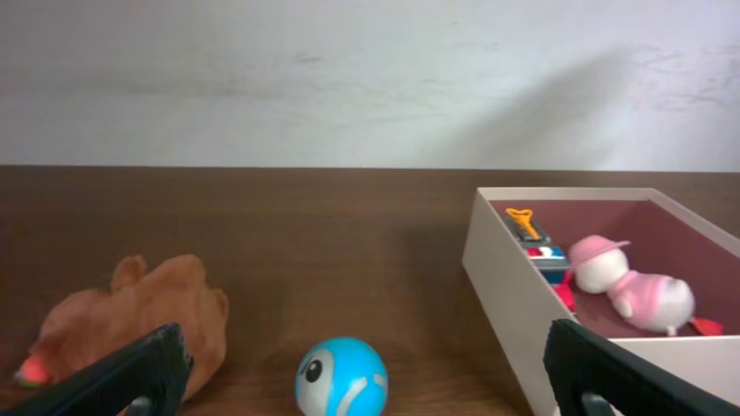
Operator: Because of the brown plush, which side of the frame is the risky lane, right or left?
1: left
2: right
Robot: 1
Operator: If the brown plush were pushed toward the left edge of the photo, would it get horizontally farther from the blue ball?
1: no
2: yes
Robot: 2
